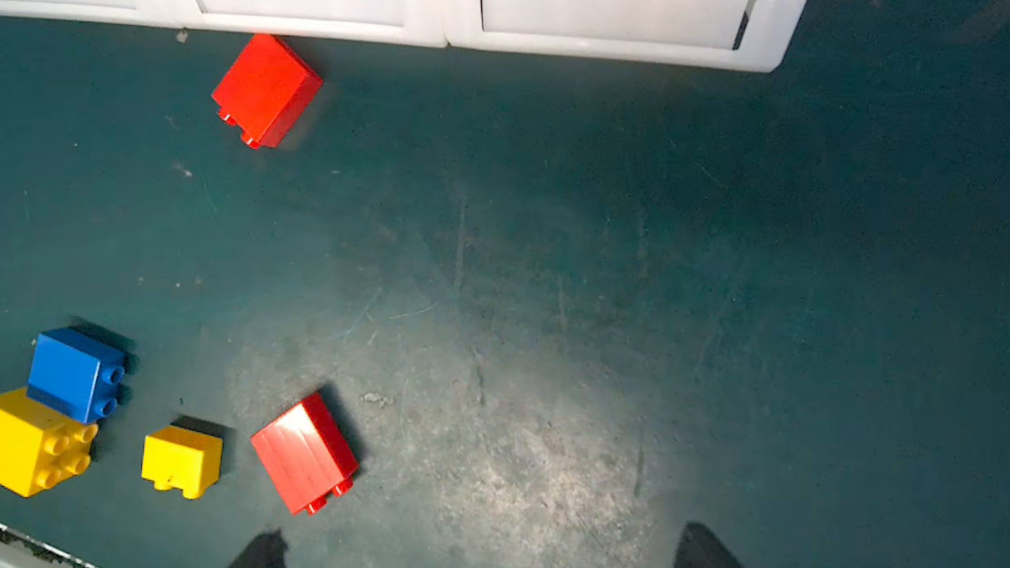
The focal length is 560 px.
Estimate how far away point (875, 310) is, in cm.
21.8
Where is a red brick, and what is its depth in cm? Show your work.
Pixel: (266, 88)
Edge pixels: (239, 127), (294, 53)
Size in the image = √((294 - 239)² + (127 - 53)²) = 92 px
Actual size ≈ 4.0 cm
Distance = focal length × actual size / size in the image = 560 × 4.0 / 92 = 24.3 cm
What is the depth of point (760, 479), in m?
0.23
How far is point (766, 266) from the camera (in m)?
0.23
